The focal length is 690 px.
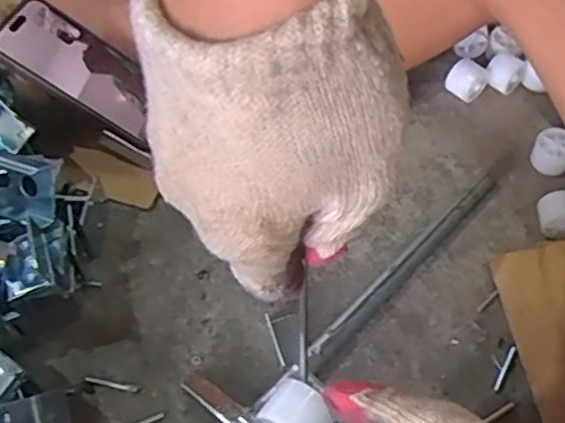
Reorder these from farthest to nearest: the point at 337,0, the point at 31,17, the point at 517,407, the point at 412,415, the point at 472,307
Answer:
the point at 31,17, the point at 472,307, the point at 517,407, the point at 412,415, the point at 337,0

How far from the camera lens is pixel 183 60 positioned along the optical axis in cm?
18.2

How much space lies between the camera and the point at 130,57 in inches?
24.01

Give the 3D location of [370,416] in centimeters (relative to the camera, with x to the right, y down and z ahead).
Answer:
(4.1, 9.7, 32.0)

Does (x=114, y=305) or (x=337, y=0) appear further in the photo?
(x=114, y=305)

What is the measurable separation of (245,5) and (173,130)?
0.163 ft

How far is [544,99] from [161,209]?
14.58 inches

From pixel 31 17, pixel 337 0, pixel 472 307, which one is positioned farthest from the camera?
pixel 31 17

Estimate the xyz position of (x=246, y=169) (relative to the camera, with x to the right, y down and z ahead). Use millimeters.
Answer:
(-10, -12, 198)

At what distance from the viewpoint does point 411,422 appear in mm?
305

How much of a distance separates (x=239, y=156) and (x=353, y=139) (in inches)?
1.29

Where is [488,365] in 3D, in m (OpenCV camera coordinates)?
(0.151, 0.113, 0.491)

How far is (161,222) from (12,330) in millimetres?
140

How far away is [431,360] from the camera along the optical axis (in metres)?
0.497

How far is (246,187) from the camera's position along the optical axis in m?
0.202

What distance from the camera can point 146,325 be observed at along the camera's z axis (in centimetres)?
52.3

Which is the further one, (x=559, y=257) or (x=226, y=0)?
(x=559, y=257)

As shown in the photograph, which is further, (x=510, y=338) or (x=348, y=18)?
(x=510, y=338)

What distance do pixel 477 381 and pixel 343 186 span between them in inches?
13.04

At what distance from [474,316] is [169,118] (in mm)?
373

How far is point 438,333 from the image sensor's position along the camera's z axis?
511mm

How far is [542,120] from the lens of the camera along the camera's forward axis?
63.3 centimetres

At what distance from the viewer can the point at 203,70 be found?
181 mm
